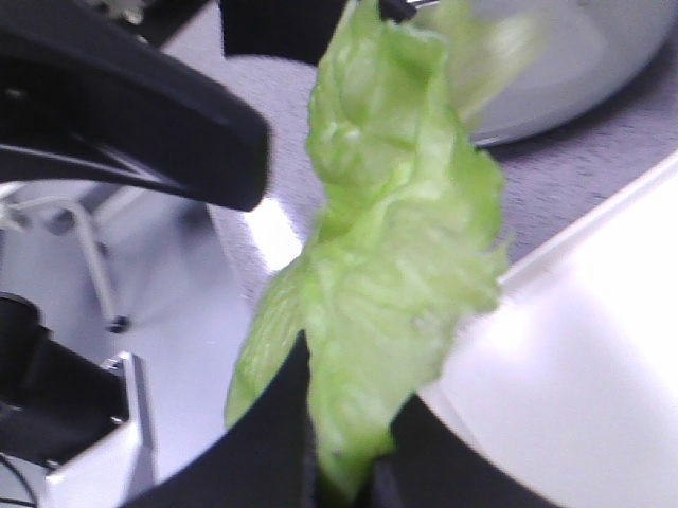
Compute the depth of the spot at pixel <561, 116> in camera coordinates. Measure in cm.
32.9 cm
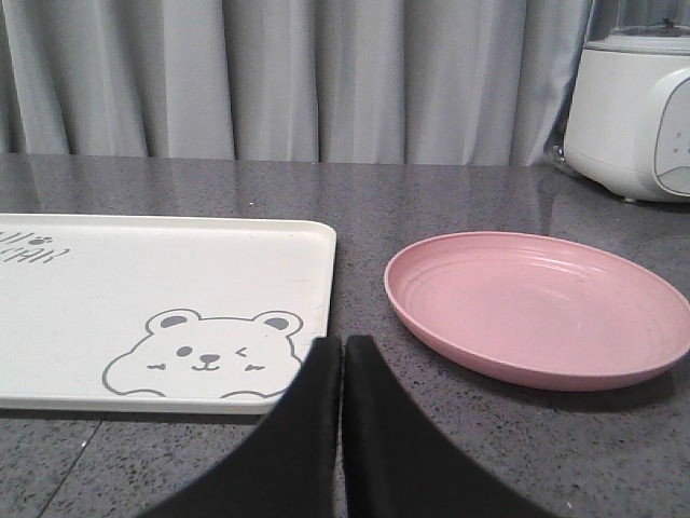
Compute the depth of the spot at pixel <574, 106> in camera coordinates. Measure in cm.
69.2 cm
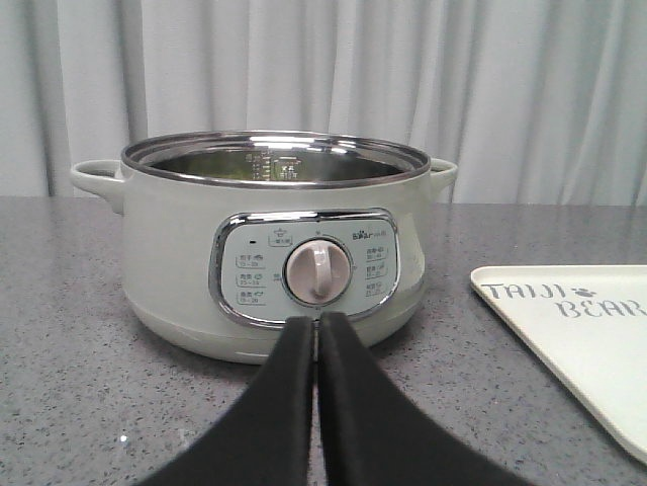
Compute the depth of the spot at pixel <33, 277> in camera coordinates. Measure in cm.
47.5 cm
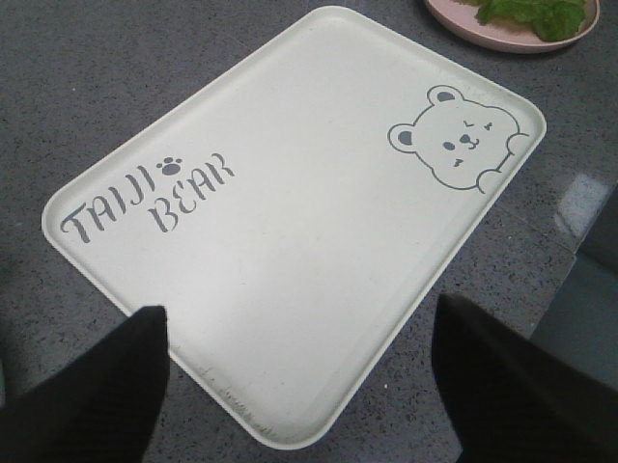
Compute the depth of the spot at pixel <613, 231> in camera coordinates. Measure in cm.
38.9 cm
